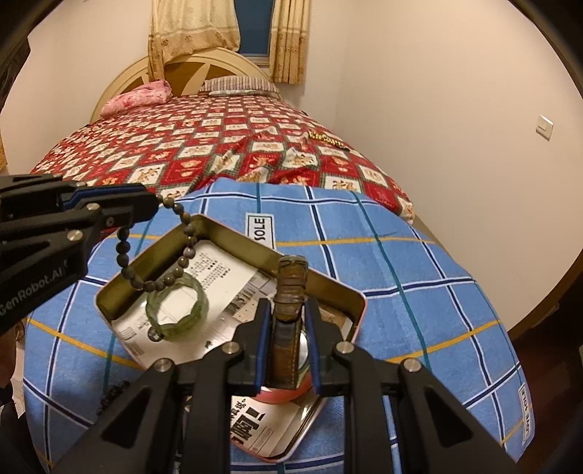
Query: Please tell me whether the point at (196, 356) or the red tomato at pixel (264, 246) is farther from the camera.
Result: Not in the image
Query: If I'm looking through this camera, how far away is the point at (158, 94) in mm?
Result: 1186 millimeters
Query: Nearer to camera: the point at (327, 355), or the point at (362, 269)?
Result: The point at (327, 355)
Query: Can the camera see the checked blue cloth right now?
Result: Yes
